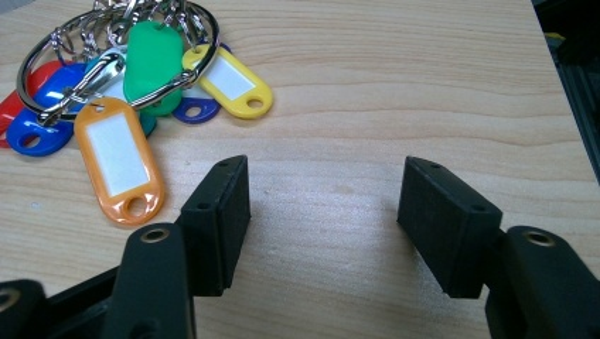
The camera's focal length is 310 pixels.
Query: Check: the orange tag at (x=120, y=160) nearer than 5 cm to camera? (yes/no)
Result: no
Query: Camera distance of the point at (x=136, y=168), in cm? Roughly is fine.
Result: 11
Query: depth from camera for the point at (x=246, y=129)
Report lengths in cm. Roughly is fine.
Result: 13
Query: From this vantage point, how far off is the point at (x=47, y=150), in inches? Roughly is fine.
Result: 5
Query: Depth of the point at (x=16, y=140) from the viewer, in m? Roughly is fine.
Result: 0.12
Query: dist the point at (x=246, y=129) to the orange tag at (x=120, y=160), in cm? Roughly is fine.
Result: 5
